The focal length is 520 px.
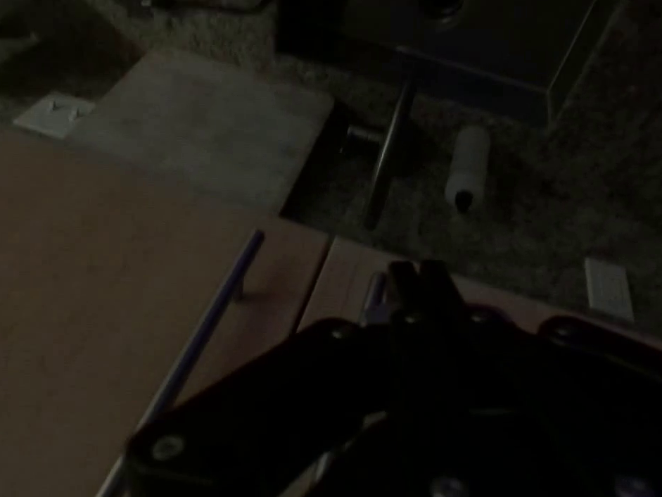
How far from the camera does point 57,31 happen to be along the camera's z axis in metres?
1.112

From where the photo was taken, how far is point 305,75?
0.997m

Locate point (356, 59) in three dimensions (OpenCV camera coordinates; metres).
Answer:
(0.048, -0.365, 0.998)

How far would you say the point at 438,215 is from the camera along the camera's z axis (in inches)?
34.69

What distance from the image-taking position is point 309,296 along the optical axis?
0.373 meters

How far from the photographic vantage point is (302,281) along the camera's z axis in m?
0.373

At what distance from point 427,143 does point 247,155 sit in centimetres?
35.5

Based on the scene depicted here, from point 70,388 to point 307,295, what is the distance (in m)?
0.160

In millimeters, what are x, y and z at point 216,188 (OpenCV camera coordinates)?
(-183, -96, 821)

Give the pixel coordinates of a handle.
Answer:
(376,294)

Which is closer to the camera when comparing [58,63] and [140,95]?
[140,95]

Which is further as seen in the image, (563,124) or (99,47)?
(99,47)

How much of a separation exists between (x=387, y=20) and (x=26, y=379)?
36.38 inches

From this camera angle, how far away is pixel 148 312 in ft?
1.125

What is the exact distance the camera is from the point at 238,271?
0.350m

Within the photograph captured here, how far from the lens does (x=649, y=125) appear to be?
855 mm

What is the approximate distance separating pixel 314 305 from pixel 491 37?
2.672ft

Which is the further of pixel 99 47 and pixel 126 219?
pixel 99 47
